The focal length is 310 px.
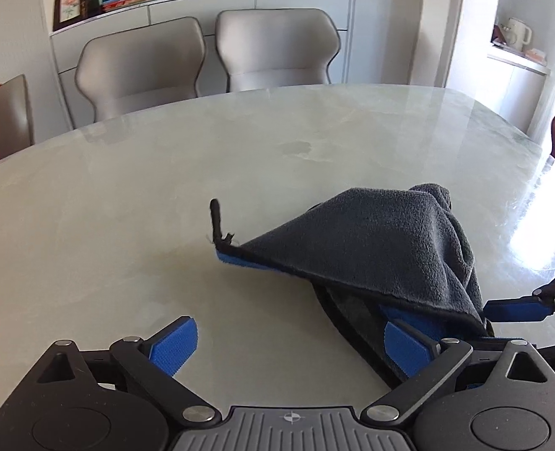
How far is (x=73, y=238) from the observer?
297mm

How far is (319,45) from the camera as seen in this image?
1.019 m

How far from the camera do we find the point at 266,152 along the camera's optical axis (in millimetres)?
410

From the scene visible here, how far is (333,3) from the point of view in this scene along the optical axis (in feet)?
3.531

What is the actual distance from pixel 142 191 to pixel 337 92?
430mm

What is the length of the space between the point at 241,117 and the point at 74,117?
1.032 metres

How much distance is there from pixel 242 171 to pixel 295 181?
6.7 cm

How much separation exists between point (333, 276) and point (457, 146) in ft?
1.315

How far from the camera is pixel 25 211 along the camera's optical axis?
1.097 ft

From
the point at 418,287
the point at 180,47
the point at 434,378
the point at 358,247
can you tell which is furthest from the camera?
the point at 180,47

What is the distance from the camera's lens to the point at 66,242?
0.292 metres

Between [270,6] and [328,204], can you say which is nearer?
[328,204]

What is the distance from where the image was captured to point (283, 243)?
0.236 m

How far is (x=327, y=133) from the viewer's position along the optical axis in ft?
1.495

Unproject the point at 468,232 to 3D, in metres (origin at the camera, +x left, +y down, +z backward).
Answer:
(-0.215, 0.005, -0.309)

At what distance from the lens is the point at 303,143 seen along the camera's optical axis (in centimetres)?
42.8

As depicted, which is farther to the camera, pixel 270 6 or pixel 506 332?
pixel 270 6

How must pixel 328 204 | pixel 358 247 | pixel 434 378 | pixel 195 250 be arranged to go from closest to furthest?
pixel 434 378, pixel 358 247, pixel 328 204, pixel 195 250

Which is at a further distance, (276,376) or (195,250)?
(195,250)

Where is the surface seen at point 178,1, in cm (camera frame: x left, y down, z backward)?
(38.0, -85.1, -91.9)

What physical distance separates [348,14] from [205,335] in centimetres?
140.2

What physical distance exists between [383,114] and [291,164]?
250mm

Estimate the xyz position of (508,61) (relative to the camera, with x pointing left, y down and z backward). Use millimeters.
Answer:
(-1401, -1050, -1345)
